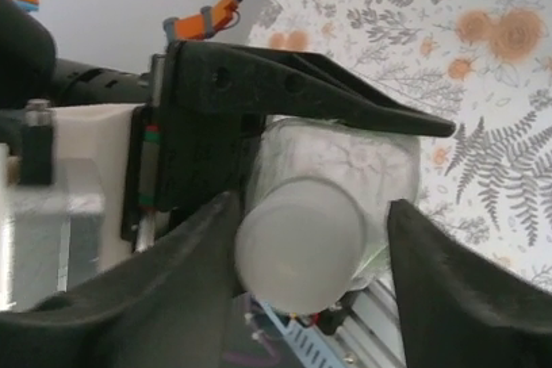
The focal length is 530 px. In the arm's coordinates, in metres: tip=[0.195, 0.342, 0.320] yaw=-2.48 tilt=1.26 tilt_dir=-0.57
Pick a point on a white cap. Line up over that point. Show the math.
White cap: at (296, 246)
Where the gripper would land: (311, 205)
Offset right in the image: about 0.004 m
Offset up in the image: about -0.012 m
Image right, in the arm's axes = (cos(yaw), sin(yaw)) = (cos(-2.48), sin(-2.48)) = (-0.789, -0.614)
Image up, in the arm's axes = (-sin(yaw), cos(yaw)) = (0.614, -0.789)
Move = offset right * image right + offset up * image up = 0.004 * (-0.789, -0.614) + (-0.012) * (0.614, -0.789) = (-0.011, 0.007) m
New position = tip + move = (0.195, 0.342) + (-0.011, 0.007) = (0.184, 0.349) m
Length of the move = sqrt((-0.011)^2 + 0.007^2) = 0.013 m
Lined up before the move (within 0.02 m)? 0.013 < 0.02, so yes
